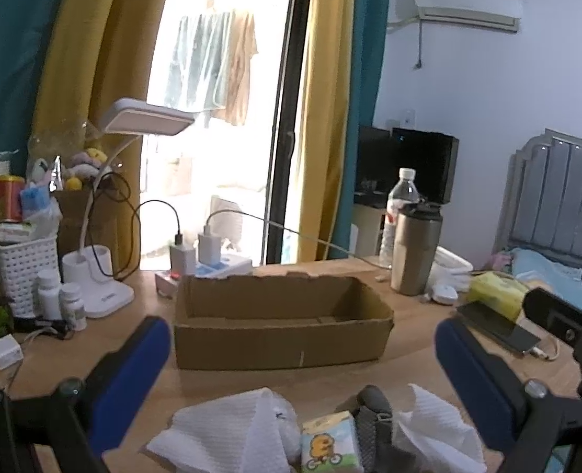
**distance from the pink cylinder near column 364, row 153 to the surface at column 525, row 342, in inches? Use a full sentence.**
I can't see the pink cylinder here.

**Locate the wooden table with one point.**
column 417, row 326

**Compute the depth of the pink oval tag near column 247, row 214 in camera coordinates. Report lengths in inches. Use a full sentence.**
This photo doesn't show any pink oval tag.

